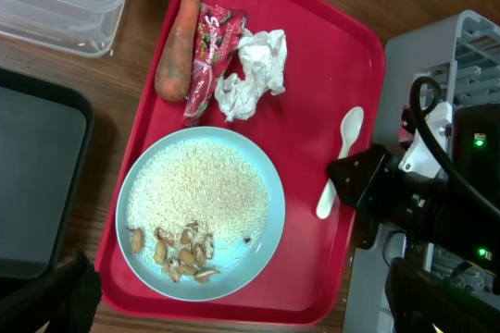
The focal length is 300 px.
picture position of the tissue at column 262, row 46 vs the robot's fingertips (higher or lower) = Higher
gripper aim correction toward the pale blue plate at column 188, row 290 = Left: 59 mm; down: 188 mm
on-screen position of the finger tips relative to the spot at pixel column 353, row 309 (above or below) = Above
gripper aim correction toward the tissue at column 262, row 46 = Right: 20 mm; up: 46 mm
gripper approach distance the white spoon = 331 mm
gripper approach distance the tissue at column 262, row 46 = 276 mm
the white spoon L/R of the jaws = Right
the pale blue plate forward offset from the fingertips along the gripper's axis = 158 mm
